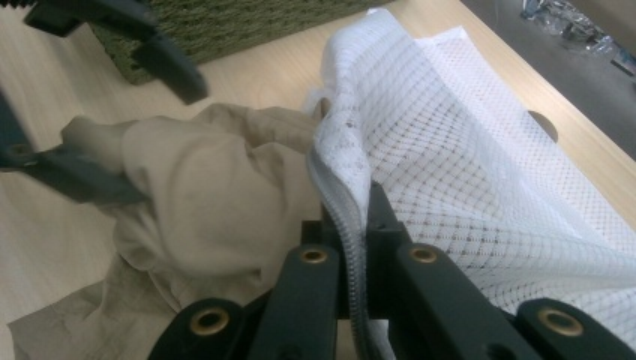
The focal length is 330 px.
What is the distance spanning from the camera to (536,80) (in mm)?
403

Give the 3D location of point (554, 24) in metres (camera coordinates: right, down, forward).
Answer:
(0.993, -0.650, 1.357)

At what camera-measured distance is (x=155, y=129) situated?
193mm

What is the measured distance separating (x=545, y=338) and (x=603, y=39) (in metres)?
1.821

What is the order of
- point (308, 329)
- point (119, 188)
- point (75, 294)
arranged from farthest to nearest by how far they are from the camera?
point (75, 294) → point (119, 188) → point (308, 329)

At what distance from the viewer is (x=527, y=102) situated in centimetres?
38.0

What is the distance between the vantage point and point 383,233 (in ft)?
0.261

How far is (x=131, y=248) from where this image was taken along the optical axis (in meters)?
0.186

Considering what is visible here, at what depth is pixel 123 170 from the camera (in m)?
0.178

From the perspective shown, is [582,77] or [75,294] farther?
[582,77]

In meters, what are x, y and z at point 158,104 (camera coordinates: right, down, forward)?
(-0.137, -0.065, 0.279)

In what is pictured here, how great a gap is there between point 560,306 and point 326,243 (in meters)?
0.049

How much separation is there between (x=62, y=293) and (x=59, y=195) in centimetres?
6.9

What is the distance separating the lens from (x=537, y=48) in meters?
1.441

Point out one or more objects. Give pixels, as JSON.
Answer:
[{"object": "white mesh bag", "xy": [480, 150]}]

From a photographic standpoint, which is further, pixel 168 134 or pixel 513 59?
pixel 513 59

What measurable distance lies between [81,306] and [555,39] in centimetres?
180.4

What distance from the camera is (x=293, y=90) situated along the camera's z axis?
314 millimetres
